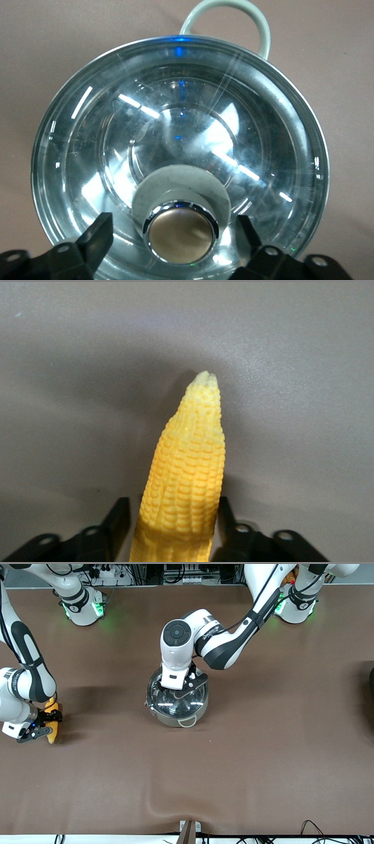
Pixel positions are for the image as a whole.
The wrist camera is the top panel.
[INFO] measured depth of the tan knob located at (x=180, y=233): 5 inches
